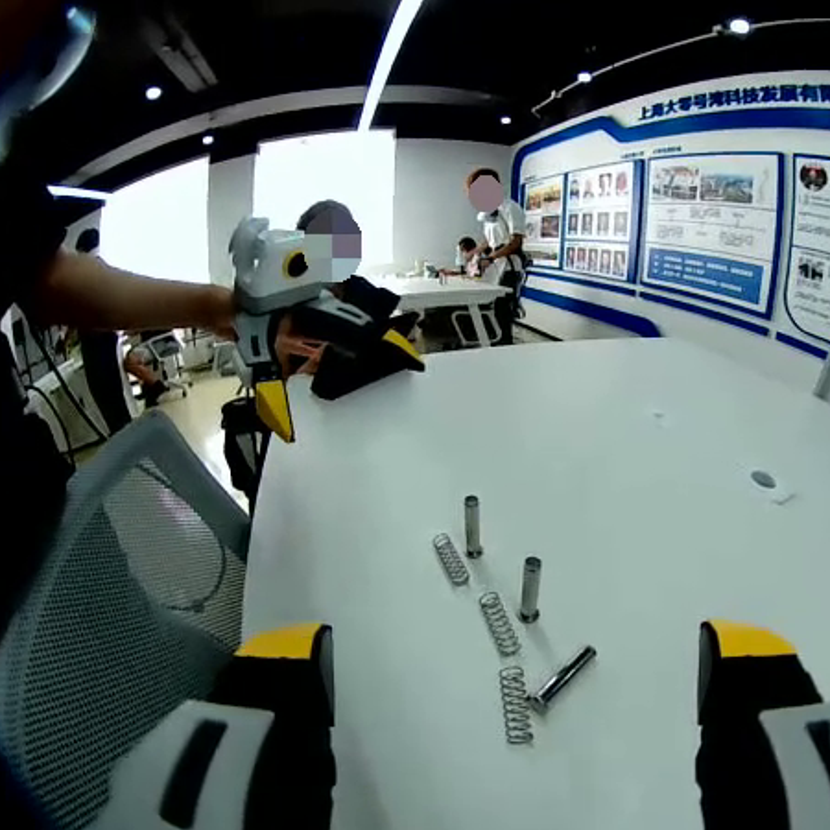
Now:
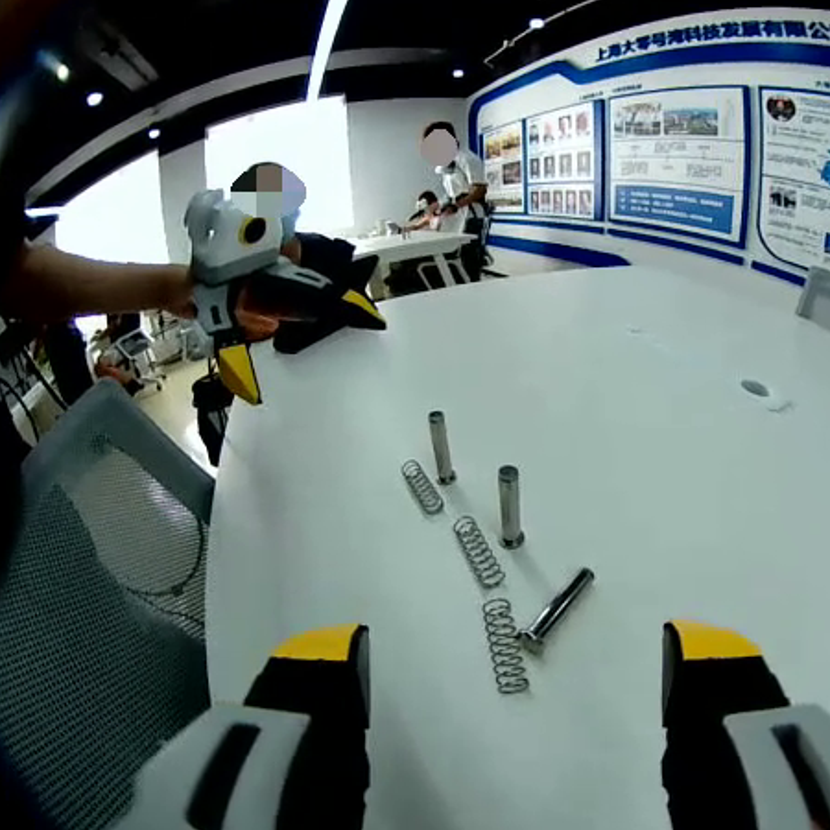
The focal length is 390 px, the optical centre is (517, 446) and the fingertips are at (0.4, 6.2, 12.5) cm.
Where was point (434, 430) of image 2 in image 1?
[468, 513]
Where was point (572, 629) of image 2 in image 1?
[575, 696]
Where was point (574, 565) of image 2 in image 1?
[580, 642]
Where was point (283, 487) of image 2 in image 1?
[316, 537]
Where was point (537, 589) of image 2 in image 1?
[547, 660]
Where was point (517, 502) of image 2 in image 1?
[536, 587]
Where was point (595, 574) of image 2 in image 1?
[597, 651]
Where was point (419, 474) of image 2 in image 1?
[449, 548]
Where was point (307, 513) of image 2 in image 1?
[341, 568]
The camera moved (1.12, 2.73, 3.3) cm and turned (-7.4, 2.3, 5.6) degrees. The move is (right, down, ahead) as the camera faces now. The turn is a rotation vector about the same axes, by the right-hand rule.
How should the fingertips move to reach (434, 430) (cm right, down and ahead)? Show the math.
In image 1: (468, 513)
Lens distortion: small
Corrected for the turn = (468, 513) rotated by (7.4, -2.3, -5.6) degrees = (457, 467)
Parallax in y = 467 - 430 = 37 px
Pixels from centre = 467 - 446 = 21 px
Depth = (focal length * move down - pixels from centre * move ahead) / parallax = (390 * 2.73 - 21 * 3.3) / 37 = (1064.7 - 69.3) / 37 = 995.4 / 37 = 26.9 cm
Right of the camera = (x - centre x) * depth / focal length = (434 - 517) * 26.9 / 390 = -5.7 cm
Down from the camera = (y - centre y) * depth / focal length = (430 - 446) * 26.9 / 390 = -1.1 cm
From the fingertips = (right, down, depth) - fingertips = (-5.7, -1.1, 26.9) - (0.4, 6.2, 12.5) = (-6.1, -7.3, 14.4) cm
Between the fingers? no
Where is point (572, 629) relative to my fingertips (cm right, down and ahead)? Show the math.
In image 1: (575, 696)
Lens distortion: too large to triangulate
Estimated depth: about 19.4 cm
Right of the camera: about 3.0 cm
Down from the camera: about 10.0 cm
From the fingertips = (right, down, depth) - fingertips = (3.0, 10.0, 19.4) - (0.4, 6.2, 12.5) = (2.6, 3.8, 6.9) cm
Between the fingers? no
